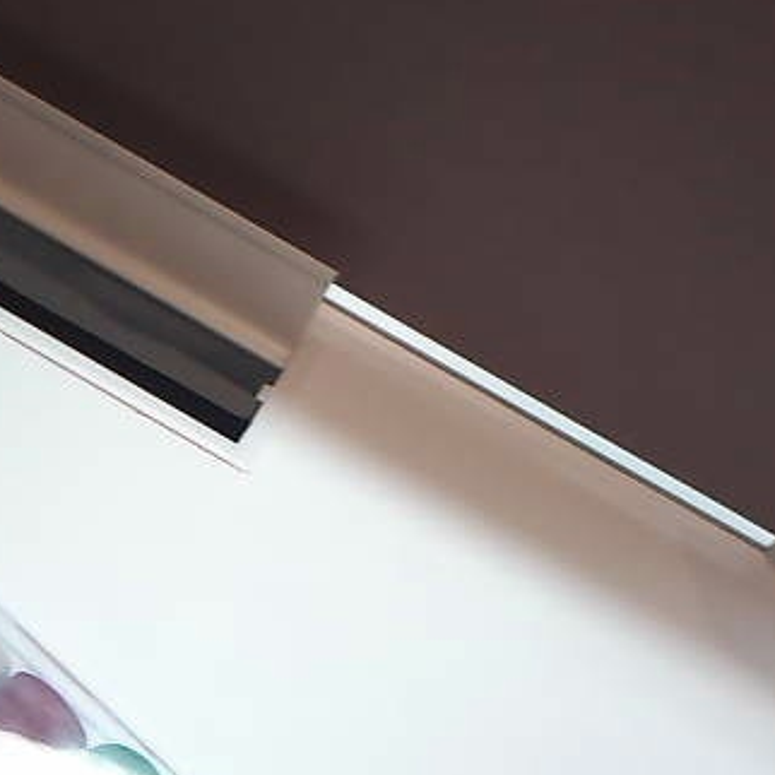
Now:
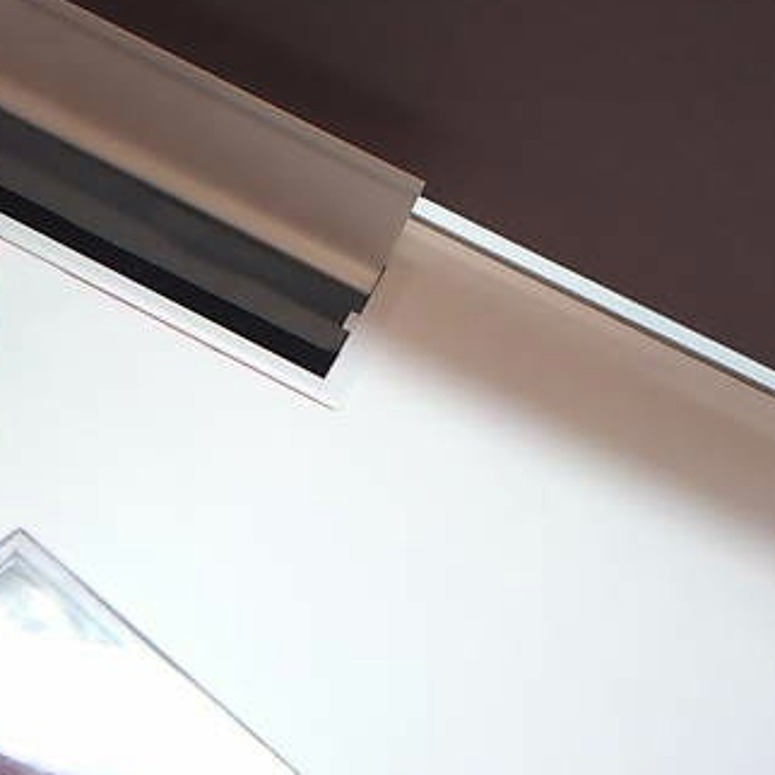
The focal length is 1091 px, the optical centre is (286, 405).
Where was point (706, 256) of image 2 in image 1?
[579, 352]
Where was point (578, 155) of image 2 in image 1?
[472, 257]
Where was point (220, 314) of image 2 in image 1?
[145, 379]
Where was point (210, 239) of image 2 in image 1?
[139, 311]
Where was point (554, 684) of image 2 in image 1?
[428, 728]
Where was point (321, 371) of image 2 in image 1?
[234, 437]
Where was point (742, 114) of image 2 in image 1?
[610, 233]
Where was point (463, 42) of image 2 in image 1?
[374, 153]
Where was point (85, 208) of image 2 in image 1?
[25, 276]
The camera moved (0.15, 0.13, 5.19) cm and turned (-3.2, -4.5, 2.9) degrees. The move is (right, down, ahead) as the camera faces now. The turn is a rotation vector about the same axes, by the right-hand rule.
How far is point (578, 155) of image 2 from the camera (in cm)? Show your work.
Same point in image 1: (472, 257)
Lens distortion: small
Corrected for the turn = (472, 257) rotated by (3.2, 4.5, -2.9) degrees = (554, 180)
Disparity in y = 180 - 155 = 25 px
Pixels from centre = 180 - 405 = -225 px
Depth = (focal length · move down - pixels from centre · move ahead) / disparity = (1091 · 0.13 - (-225) · 5.19) / 25 = (141.83 - (-1167.75)) / 25 = 1309.58 / 25 = 52.4 cm
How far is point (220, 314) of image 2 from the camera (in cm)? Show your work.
Same point in image 1: (145, 379)
Lens distortion: small
Corrected for the turn = (145, 379) rotated by (3.2, 4.5, -2.9) degrees = (228, 323)
Disparity in y = 323 - 314 = 9 px, too small to triangulate
Depth by eye ≈ 51.7 cm
